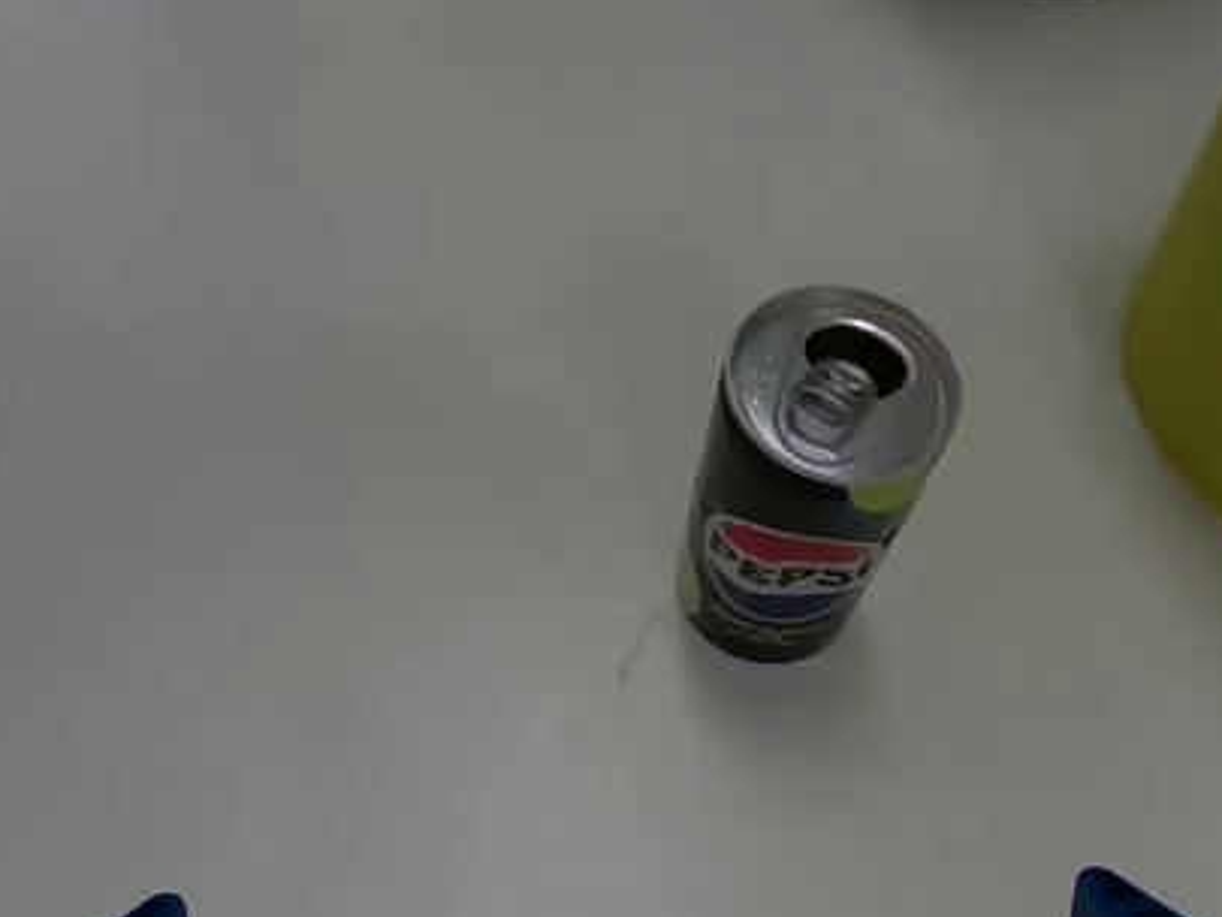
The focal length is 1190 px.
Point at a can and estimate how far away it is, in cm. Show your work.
Location: (819, 429)
Endpoints: (706, 443), (909, 510)
Apparent span = sqrt((909 - 706)^2 + (510 - 443)^2) = 214 px
Physical span ≈ 4.8 cm
Depth = focal length * physical span / apparent span = 1190 * 4.8 / 214 = 26.7 cm
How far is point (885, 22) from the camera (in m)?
0.46
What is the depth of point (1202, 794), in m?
0.33
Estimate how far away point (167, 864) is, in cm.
29.5
